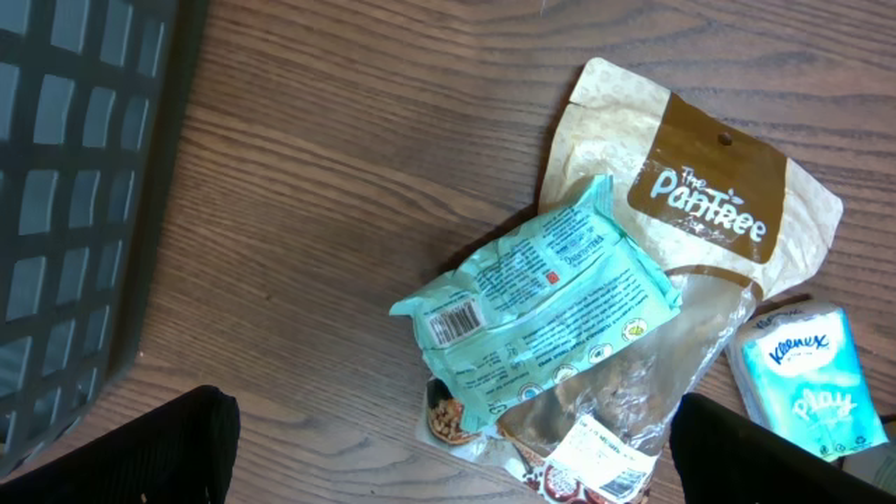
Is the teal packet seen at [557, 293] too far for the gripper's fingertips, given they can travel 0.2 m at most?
nope
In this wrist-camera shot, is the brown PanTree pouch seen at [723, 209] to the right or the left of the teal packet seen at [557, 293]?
right
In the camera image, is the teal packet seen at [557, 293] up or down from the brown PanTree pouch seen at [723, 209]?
down
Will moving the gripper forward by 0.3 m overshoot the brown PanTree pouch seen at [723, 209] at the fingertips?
yep
